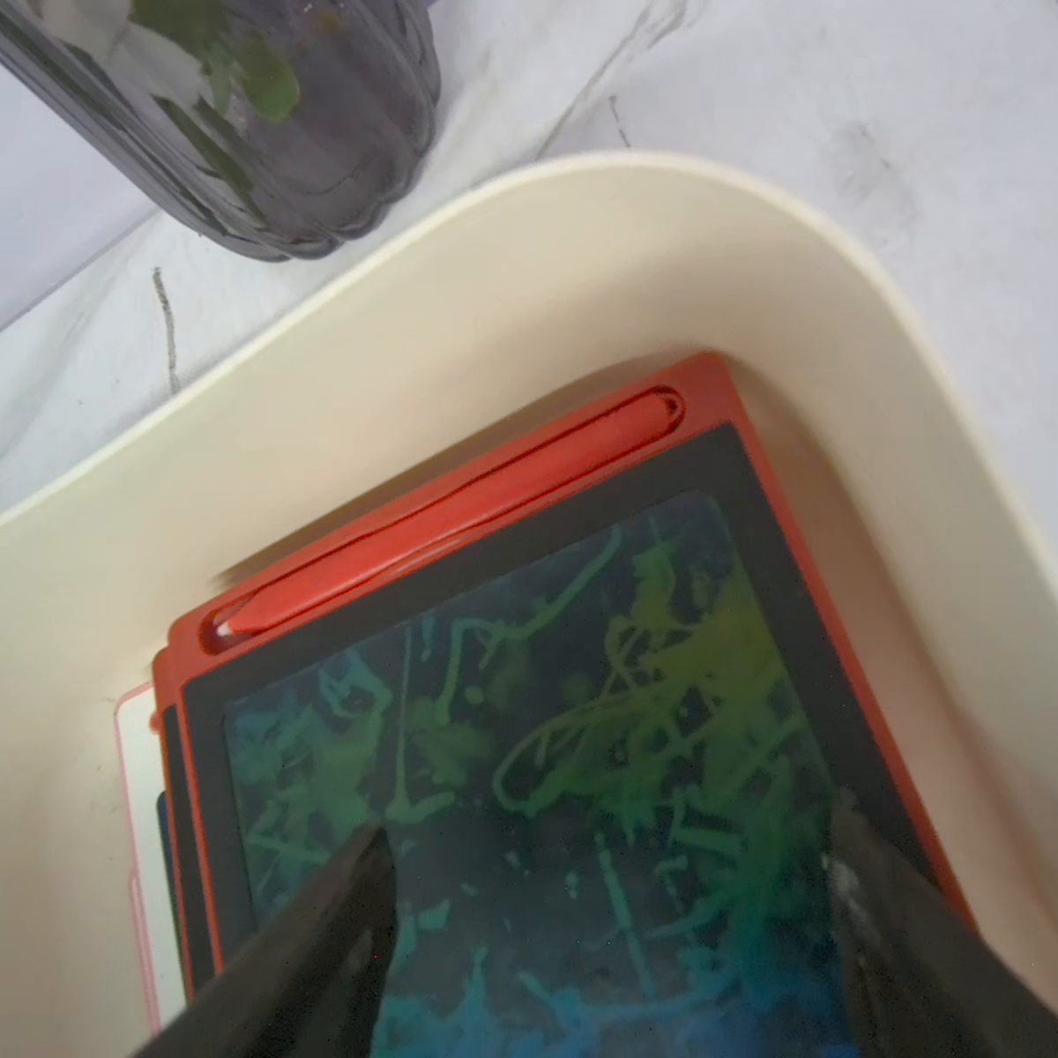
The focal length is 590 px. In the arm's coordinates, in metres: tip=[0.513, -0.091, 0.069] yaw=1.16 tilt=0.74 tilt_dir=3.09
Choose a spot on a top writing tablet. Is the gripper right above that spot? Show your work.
Top writing tablet: at (545, 778)
Where the gripper would land: (630, 830)
Offset right in the image ≈ -0.018 m
Offset up in the image ≈ 0.008 m
Image right, in the arm's axes = (cos(yaw), sin(yaw)) = (cos(1.16), sin(1.16)) = (0.399, 0.917)
Image up, in the arm's axes = (-sin(yaw), cos(yaw)) = (-0.917, 0.399)
Move = offset right × image right + offset up × image up = -0.018 × (0.399, 0.917) + 0.008 × (-0.917, 0.399) = (-0.015, -0.013) m
Goal = tip + move = (0.513, -0.091) + (-0.015, -0.013) = (0.498, -0.104) m
Length of the move = √((-0.015)² + (-0.013)²) = 0.01985 m
Lined up (within 0.02 m)? 0.01985 < 0.02, so yes
